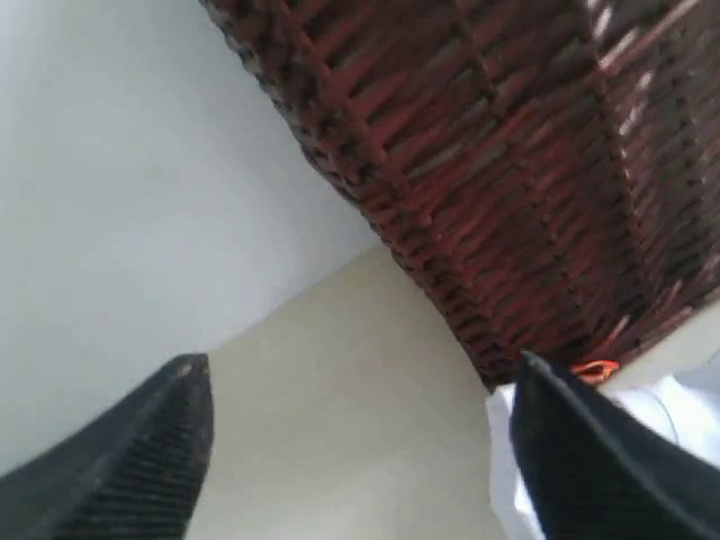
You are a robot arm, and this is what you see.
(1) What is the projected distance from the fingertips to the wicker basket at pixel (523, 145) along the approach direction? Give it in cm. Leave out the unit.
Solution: 14.7
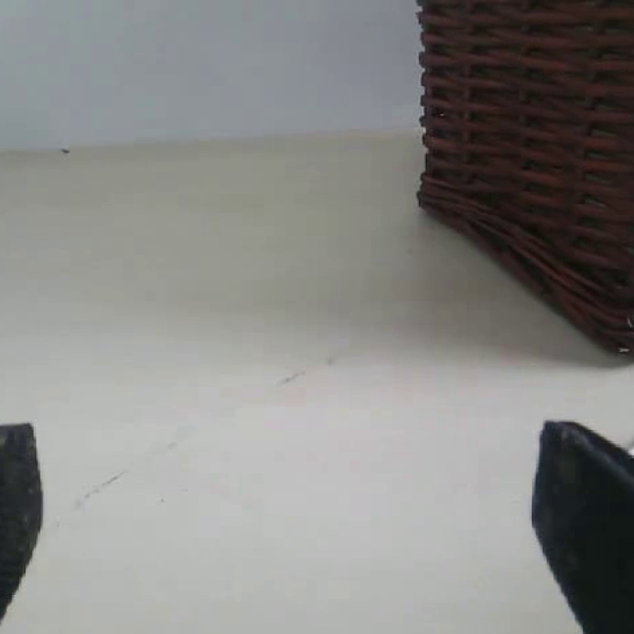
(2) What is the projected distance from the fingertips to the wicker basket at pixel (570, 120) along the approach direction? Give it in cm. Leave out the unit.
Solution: 29.7
